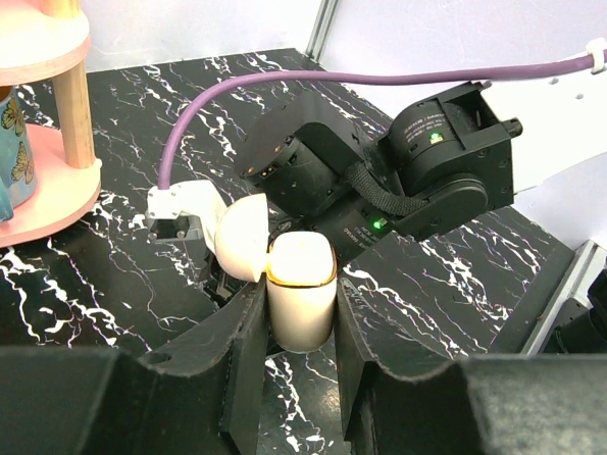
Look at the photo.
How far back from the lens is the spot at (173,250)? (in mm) about 453 mm
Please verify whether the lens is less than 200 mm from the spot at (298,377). no
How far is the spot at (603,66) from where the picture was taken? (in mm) about 221 mm
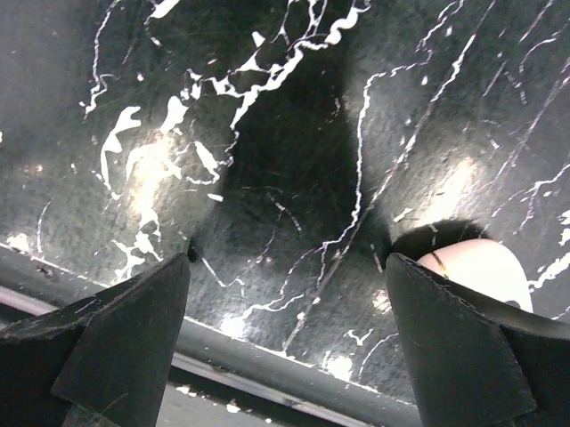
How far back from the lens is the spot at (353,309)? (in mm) about 162 mm
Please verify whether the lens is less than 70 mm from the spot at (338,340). no
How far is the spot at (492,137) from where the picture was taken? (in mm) about 132 mm
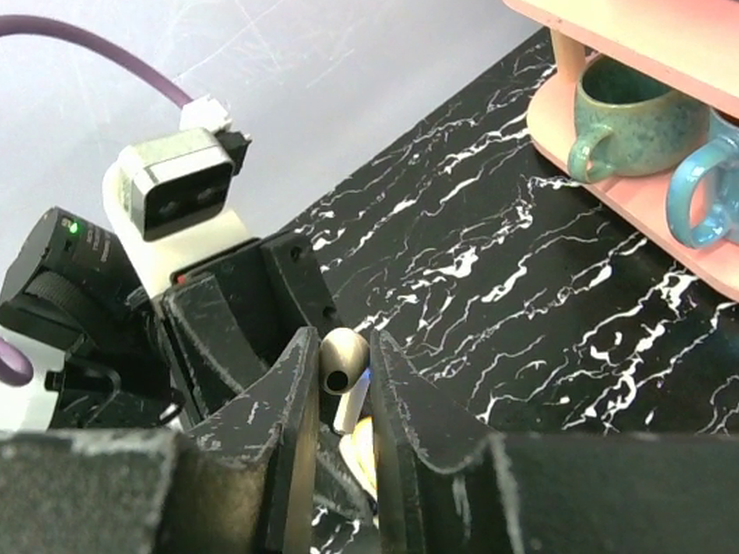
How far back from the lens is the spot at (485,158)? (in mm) about 634 mm
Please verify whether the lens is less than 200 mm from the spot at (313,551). no
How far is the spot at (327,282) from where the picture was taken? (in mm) about 615 mm
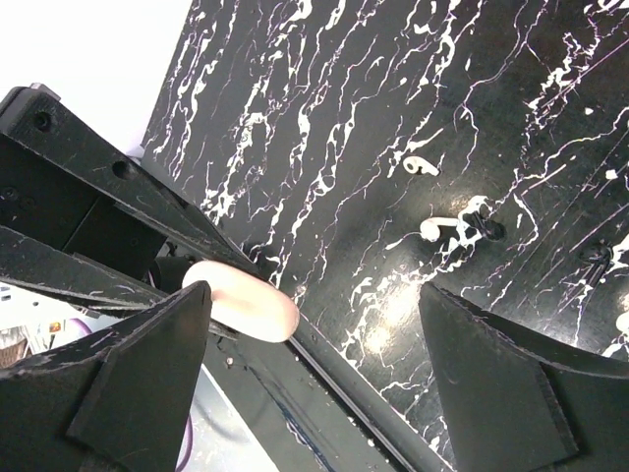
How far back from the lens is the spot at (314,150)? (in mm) about 421 mm
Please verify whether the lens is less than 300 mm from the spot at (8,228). yes
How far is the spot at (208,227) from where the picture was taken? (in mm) about 192 mm
